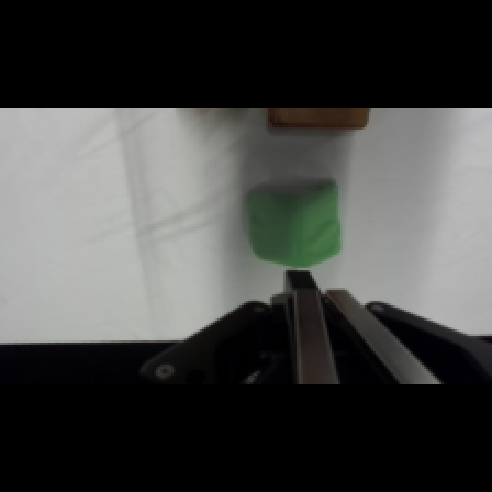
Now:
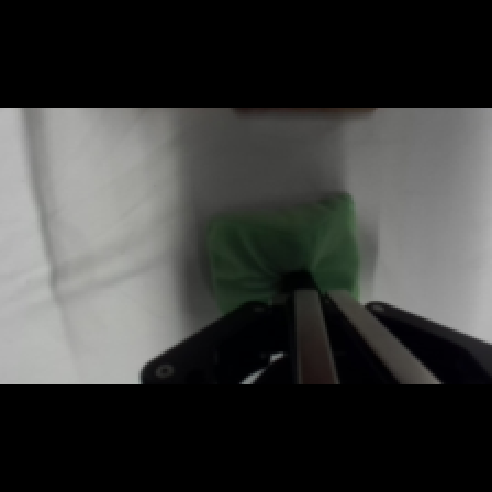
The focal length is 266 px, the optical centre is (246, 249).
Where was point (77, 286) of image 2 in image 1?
[170, 231]
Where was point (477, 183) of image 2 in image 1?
[424, 176]
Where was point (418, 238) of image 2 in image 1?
[383, 210]
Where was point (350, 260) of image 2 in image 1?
[335, 222]
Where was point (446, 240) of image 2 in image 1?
[402, 213]
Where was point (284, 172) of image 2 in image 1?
[297, 165]
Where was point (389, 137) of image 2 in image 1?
[366, 145]
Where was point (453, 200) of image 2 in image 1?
[407, 187]
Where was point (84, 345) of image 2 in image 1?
[170, 267]
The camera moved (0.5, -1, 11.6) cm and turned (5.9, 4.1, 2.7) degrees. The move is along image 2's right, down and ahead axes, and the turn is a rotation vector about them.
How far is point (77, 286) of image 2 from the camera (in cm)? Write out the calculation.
Same point in image 1: (170, 231)
Lens distortion: small
Without the rotation = (170, 231) rotated by (-5.9, -4.1, -2.7) degrees = (149, 262)
Shift in x = 149 − 77 = 72 px
Pixels from centre = 149 − 246 = -97 px
Depth = (focal length × move right − pixels from centre × move ahead) / shift = (266 × 0.5 − (-97) × 11.6) / 72 = (133 − (-1125.2)) / 72 = 1258.2 / 72 = 17.5 cm
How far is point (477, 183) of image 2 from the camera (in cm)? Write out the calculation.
Same point in image 1: (424, 176)
Lens distortion: small
Without the rotation = (424, 176) rotated by (-5.9, -4.1, -2.7) degrees = (391, 200)
Shift in x = 391 − 477 = -86 px
Pixels from centre = 391 − 246 = 145 px
Depth = (focal length × move right − pixels from centre × move ahead) / shift = (266 × 0.5 − 145 × 11.6) / (-86) = (133 − 1682) / (-86) = -1549 / (-86) = 18.0 cm
